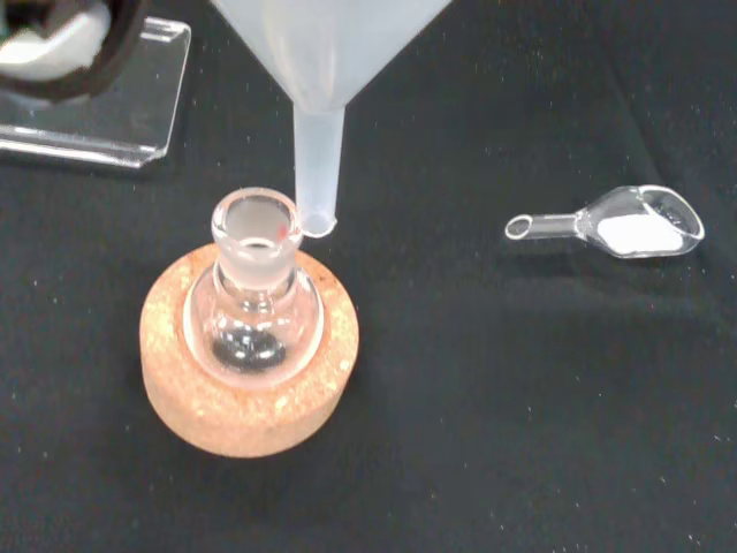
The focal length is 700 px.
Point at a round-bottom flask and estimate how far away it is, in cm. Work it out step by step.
Position in the image: (255, 316)
Edge pixels: (204, 273), (323, 310)
Size in pixels = sqrt((323 - 204)^2 + (310 - 273)^2) = 125 px
Actual size ≈ 4.4 cm
Depth = focal length * actual size / size in pixels = 700 * 4.4 / 125 = 24.6 cm
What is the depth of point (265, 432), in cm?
24.1
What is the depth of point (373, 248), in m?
0.33
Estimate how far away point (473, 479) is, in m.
0.27
